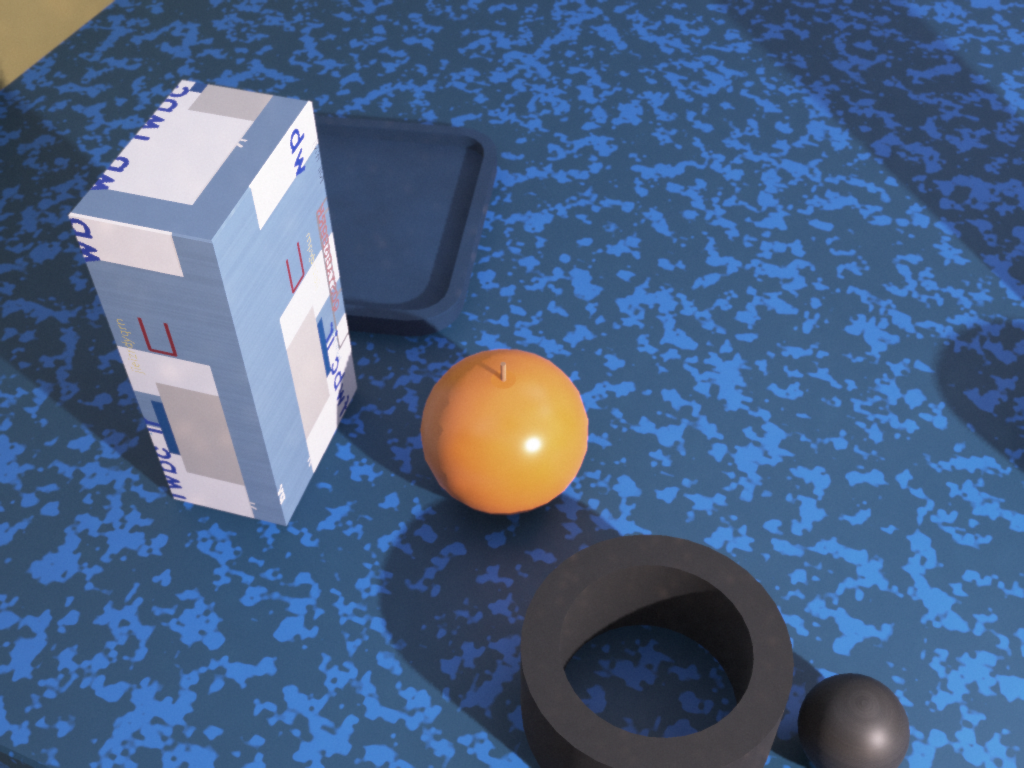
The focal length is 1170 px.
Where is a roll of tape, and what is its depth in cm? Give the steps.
Location: (662, 599)
Endpoints: (520, 651), (791, 651)
Size in pixels = 791 - 520 = 271 px
Physical size ~ 10.6 cm
Distance from the camera = focal length * physical size / size in pixels = 1170 * 10.6 / 271 = 45.8 cm
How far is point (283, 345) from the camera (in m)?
0.511
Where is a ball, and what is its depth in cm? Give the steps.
Location: (853, 724)
Endpoints: (798, 720), (908, 720)
Size in pixels = 908 - 798 = 110 px
Physical size ~ 4.1 cm
Distance from the camera = focal length * physical size / size in pixels = 1170 * 4.1 / 110 = 43.6 cm
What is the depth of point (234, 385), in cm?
48.8
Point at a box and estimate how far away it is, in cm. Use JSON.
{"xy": [225, 294], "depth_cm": 44.7}
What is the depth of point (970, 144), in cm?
75.6
